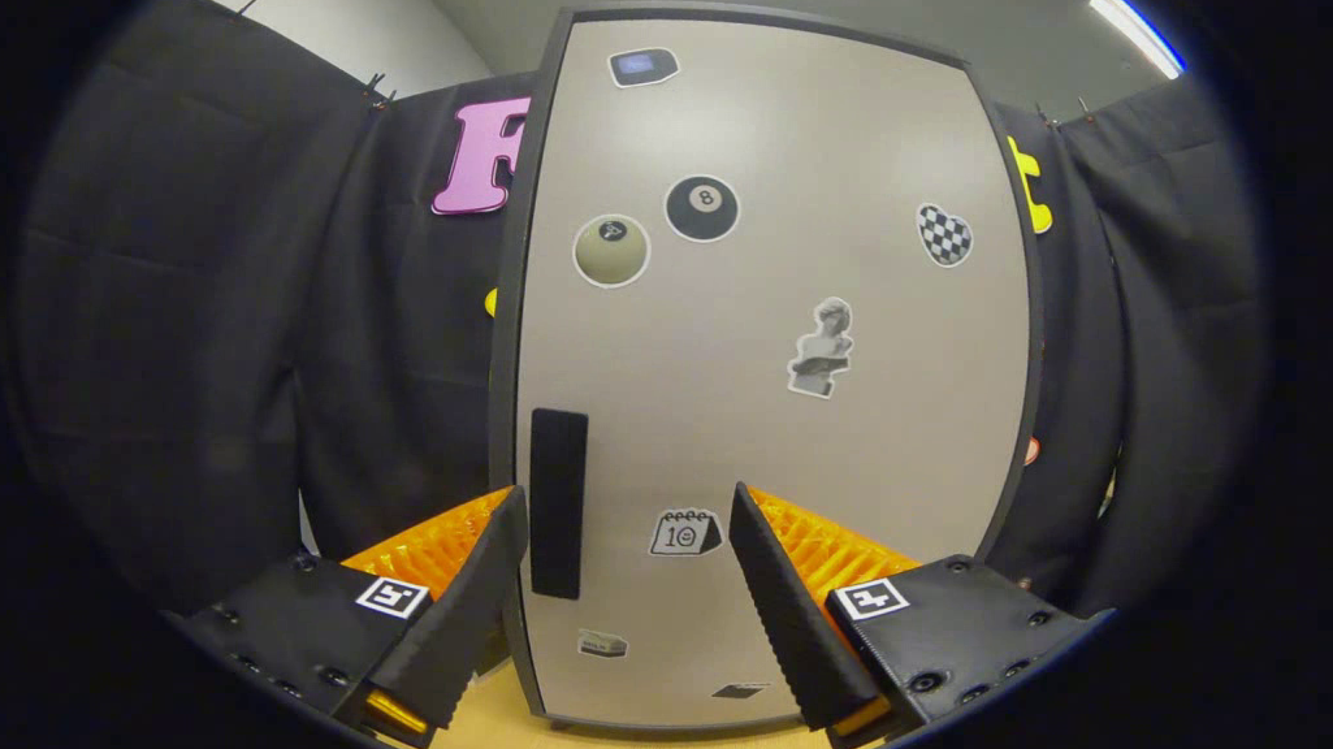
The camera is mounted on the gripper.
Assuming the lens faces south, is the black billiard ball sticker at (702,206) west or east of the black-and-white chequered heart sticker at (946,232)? east
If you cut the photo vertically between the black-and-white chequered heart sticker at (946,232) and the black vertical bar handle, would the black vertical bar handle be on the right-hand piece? no
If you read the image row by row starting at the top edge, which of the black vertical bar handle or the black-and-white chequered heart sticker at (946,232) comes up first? the black-and-white chequered heart sticker
